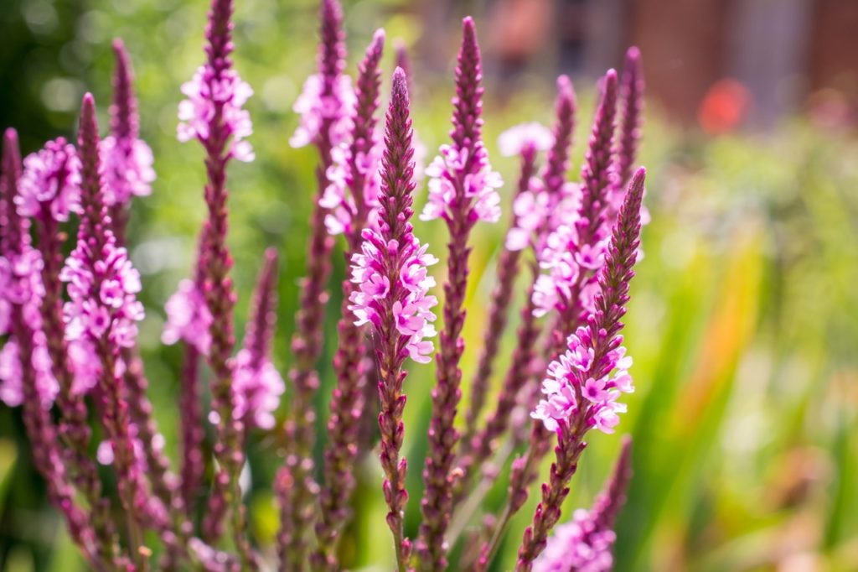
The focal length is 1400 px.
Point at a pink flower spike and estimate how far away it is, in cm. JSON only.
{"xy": [50, 182], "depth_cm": 31.7}
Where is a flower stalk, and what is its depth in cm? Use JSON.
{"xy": [460, 215], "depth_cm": 30.5}
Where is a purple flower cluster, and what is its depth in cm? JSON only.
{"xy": [581, 221], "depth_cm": 30.3}
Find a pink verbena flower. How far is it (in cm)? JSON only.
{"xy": [404, 288], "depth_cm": 26.1}
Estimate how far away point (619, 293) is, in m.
0.258
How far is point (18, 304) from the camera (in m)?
0.335
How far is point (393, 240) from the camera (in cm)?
25.8
